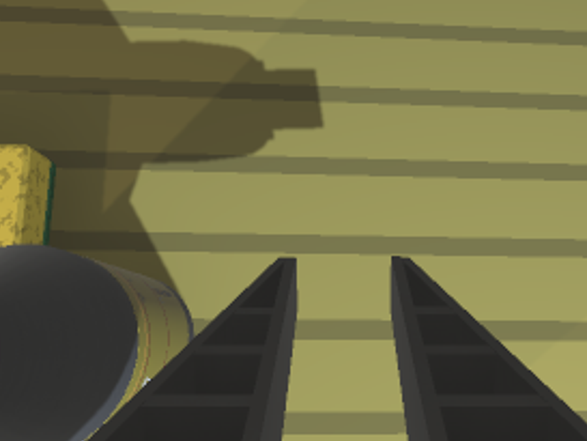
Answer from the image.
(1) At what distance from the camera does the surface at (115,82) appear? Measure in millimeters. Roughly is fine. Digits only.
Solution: 293
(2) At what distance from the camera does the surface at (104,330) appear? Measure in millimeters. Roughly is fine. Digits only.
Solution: 153
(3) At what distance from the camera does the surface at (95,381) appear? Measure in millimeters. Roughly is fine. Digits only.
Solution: 151
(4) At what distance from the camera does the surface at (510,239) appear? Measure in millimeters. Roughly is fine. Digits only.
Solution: 279
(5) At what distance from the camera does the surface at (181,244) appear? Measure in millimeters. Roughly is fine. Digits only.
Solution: 279
